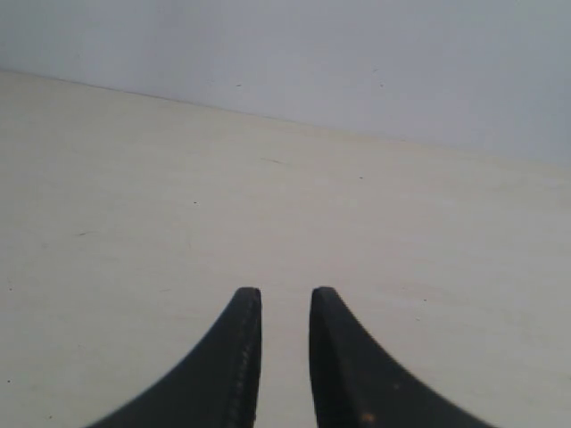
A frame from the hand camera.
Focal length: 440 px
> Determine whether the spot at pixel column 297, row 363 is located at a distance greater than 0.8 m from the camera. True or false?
False
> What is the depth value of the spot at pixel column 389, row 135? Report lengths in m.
Around 0.707 m
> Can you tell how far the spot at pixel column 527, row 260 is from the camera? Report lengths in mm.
Around 485 mm
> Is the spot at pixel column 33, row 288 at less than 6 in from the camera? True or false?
False
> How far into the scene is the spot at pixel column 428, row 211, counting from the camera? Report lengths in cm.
Around 53.8 cm
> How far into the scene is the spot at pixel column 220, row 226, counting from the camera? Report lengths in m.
Around 0.451 m
